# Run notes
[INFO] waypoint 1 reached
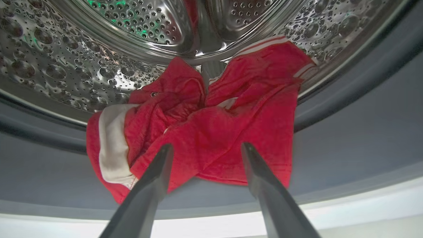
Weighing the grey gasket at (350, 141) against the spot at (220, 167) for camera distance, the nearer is the grey gasket at (350, 141).
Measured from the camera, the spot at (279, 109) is 16.4 cm away.
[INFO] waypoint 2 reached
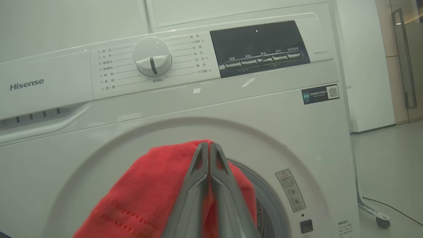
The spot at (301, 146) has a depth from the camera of 27.3 cm.
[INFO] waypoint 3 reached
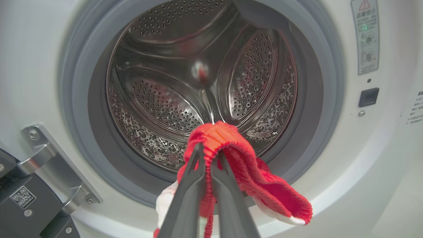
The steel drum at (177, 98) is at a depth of 50.6 cm.
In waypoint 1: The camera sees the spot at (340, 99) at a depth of 12.5 cm.
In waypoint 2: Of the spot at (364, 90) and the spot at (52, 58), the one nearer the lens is the spot at (52, 58).
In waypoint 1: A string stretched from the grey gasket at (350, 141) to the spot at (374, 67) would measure 4.9 cm.
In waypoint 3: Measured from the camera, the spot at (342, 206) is 28.0 cm away.
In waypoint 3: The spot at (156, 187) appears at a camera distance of 26.7 cm.
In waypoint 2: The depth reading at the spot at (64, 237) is 24.0 cm.
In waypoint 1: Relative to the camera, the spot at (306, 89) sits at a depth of 15.6 cm.
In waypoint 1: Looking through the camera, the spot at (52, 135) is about 13.6 cm away.
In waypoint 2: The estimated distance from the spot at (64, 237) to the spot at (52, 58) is 26.8 cm.
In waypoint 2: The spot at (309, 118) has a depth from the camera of 27.5 cm.
